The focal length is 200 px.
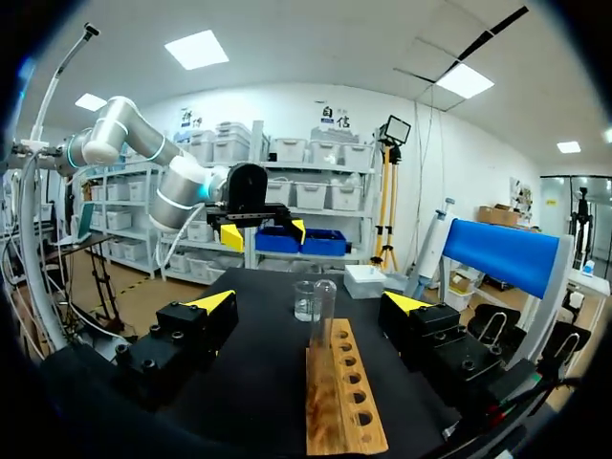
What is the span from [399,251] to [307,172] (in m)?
1.557

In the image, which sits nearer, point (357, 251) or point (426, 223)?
point (357, 251)

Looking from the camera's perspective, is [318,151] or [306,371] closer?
[306,371]

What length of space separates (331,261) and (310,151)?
4.158 feet

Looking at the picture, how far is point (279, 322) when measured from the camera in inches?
16.67

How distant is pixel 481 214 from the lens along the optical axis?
7.528 ft

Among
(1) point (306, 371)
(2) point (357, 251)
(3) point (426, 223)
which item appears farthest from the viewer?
(3) point (426, 223)

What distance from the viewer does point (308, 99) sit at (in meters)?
2.245

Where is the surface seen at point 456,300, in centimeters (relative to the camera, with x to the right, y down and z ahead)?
(151.0, 80.0, 156.1)

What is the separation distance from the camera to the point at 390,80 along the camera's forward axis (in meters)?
1.912

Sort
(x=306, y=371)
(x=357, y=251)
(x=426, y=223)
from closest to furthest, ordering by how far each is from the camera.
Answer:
1. (x=306, y=371)
2. (x=357, y=251)
3. (x=426, y=223)

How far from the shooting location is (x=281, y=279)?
2.260 ft

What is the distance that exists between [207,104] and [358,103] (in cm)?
206.8

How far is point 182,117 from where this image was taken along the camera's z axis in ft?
7.275

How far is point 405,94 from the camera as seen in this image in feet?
7.007

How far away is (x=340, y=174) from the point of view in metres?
2.240

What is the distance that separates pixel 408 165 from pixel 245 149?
79.78 inches

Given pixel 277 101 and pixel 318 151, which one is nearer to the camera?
pixel 318 151

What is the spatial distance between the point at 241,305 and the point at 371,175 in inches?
77.47

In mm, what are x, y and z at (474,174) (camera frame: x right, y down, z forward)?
(2665, -787, 2387)

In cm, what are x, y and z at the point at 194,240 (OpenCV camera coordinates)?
(-123.4, 18.5, 190.0)

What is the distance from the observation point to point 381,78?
6.273 ft

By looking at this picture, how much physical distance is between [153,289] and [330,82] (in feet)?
10.923
